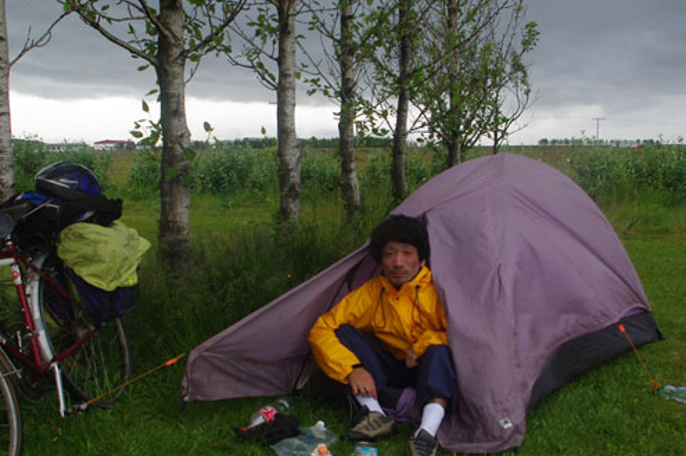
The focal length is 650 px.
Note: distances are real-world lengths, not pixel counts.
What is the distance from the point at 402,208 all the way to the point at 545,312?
4.50 feet

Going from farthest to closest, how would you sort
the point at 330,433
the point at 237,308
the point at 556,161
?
the point at 556,161
the point at 237,308
the point at 330,433

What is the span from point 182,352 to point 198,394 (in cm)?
78

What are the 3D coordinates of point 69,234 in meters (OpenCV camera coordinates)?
(-1.61, 0.04, 3.78)

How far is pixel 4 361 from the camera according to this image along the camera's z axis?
2.99 m

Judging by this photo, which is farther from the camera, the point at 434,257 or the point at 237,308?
the point at 237,308

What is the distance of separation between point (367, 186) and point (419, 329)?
761cm

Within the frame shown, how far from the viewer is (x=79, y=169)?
13.0 feet

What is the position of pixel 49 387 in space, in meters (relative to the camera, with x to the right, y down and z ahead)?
(-1.70, 0.92, 3.75)

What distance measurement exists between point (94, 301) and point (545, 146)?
67.7ft

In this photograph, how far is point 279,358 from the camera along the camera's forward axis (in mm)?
4414

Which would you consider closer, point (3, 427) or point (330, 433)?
point (3, 427)

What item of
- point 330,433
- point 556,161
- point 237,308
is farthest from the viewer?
point 556,161

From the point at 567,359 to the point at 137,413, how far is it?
2.92 metres

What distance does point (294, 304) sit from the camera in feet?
14.5

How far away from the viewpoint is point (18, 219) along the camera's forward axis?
11.2ft

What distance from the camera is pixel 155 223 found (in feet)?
43.4

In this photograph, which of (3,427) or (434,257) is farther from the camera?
(434,257)

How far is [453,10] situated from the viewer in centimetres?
947

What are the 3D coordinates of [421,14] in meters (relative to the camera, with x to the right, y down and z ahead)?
(1.00, -2.70, 8.08)

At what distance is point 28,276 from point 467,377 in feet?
8.37

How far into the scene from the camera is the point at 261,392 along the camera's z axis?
14.3 ft

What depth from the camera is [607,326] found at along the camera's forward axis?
16.1ft
